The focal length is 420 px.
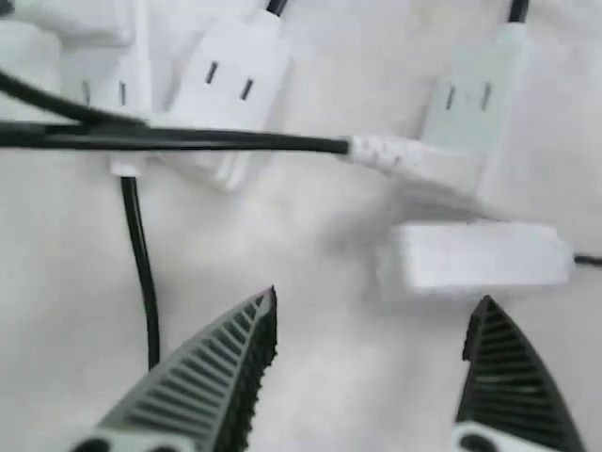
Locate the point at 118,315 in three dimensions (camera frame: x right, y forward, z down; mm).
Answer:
(-73, 171, 36)

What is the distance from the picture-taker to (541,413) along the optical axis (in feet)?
0.267

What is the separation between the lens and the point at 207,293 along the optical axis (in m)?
0.167

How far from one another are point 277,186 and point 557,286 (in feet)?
0.336

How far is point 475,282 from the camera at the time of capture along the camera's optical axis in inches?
5.29

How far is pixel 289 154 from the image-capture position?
162 millimetres

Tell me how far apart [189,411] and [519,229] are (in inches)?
4.55

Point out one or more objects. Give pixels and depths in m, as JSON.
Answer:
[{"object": "white block", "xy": [475, 259], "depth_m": 0.136}, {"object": "counter", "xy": [310, 236], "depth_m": 0.163}]

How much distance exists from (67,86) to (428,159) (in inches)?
4.79

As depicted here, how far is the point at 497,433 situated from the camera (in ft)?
0.246

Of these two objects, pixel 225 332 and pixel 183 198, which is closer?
pixel 225 332

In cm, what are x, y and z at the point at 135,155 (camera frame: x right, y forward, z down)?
(-6.0, 15.4, -2.5)

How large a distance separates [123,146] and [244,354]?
5.4 cm

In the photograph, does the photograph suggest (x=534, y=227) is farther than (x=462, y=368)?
No

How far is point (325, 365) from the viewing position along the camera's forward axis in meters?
0.166

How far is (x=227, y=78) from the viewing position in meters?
0.141

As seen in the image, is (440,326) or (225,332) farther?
(440,326)

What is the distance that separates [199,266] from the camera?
0.167 metres
